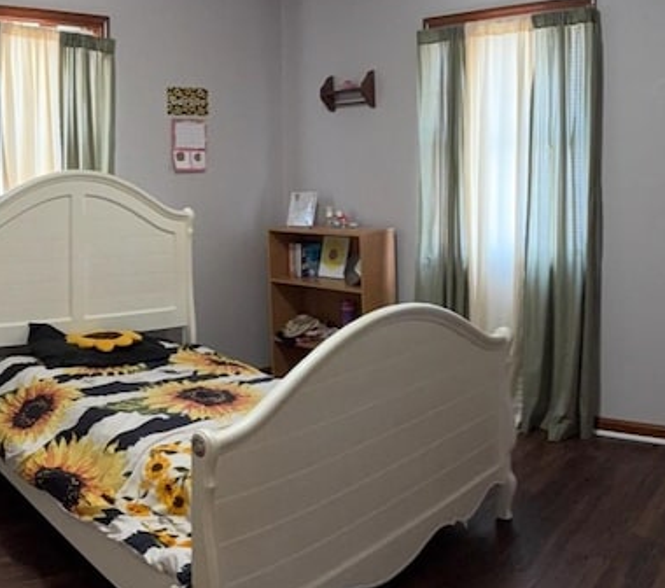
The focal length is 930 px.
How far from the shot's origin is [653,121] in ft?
14.4

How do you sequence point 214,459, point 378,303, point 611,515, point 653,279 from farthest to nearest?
point 378,303, point 653,279, point 611,515, point 214,459

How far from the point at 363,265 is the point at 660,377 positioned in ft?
5.47

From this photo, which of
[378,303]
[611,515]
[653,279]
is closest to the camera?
[611,515]

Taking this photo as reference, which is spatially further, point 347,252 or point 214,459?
point 347,252

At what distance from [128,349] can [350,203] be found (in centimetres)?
182

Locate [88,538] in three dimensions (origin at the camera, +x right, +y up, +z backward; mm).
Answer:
(-742, -742, -2851)

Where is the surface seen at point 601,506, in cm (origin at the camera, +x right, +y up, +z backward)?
(107, -85, -372)

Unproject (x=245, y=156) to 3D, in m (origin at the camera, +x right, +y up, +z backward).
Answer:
(-0.54, 0.85, -5.74)

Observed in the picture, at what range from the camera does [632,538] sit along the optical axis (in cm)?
339

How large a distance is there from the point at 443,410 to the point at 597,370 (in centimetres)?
176

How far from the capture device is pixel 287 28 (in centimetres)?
582

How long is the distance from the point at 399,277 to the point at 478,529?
6.99 feet

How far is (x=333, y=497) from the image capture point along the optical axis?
262cm

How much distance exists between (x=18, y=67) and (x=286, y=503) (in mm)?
3144

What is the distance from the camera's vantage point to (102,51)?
4.93 m

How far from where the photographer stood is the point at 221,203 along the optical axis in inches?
222

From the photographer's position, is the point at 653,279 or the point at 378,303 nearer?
the point at 653,279

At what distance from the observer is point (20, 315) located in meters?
4.51

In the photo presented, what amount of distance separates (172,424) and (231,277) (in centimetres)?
267

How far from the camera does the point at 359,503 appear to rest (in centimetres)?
273

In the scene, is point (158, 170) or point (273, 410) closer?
point (273, 410)

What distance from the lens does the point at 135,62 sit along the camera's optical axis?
516 cm
